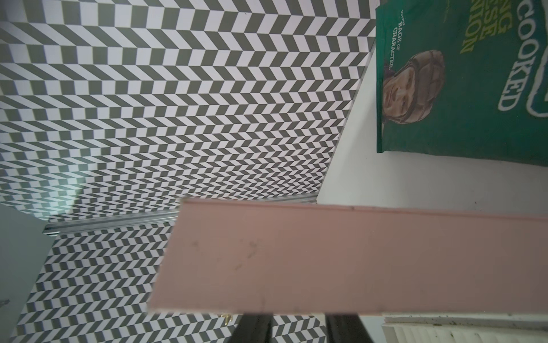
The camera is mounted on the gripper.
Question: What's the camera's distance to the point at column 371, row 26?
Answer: 316 mm

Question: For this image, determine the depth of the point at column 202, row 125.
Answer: 424 mm

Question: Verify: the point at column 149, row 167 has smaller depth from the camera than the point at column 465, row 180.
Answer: No

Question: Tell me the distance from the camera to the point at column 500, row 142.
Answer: 151 mm

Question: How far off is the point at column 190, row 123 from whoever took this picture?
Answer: 412 mm

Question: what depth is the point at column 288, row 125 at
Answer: 469 mm

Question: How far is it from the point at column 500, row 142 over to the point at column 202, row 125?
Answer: 459 mm

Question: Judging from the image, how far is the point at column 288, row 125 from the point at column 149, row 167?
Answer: 378 mm

